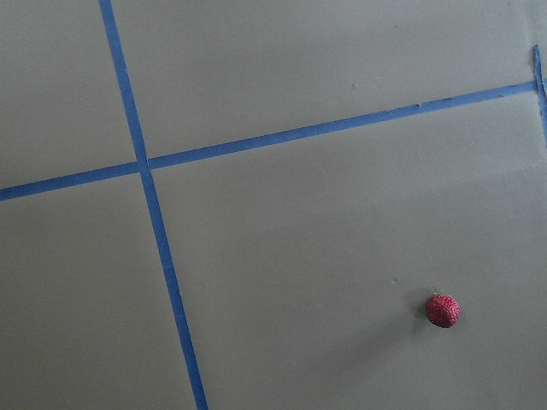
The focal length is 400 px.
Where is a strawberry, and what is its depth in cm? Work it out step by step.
Pixel: (443, 307)
Endpoints: (437, 326), (447, 296)
Apparent size = sqrt((447 - 437)**2 + (326 - 296)**2) = 32 px
True size ~ 3.0 cm
Depth = focal length * true size / apparent size = 400 * 3.0 / 32 = 37.5 cm
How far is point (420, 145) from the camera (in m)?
0.387
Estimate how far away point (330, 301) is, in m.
0.379
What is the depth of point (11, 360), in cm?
34.0
